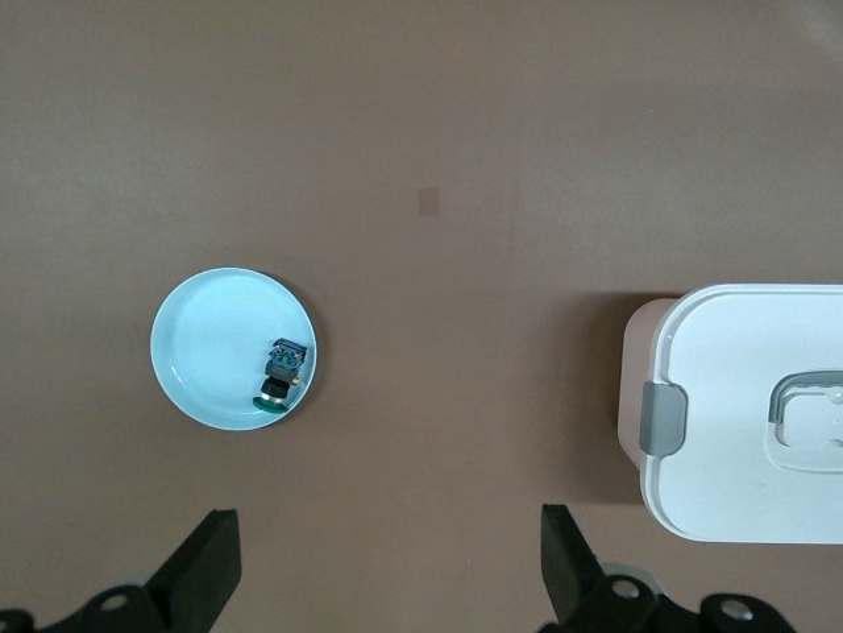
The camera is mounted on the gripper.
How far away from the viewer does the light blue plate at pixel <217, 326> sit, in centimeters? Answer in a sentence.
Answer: Measured from the camera, the light blue plate at pixel <217, 326> is 57.7 cm away.
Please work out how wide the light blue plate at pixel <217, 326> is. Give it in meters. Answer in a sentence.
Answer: The breadth of the light blue plate at pixel <217, 326> is about 0.180 m.
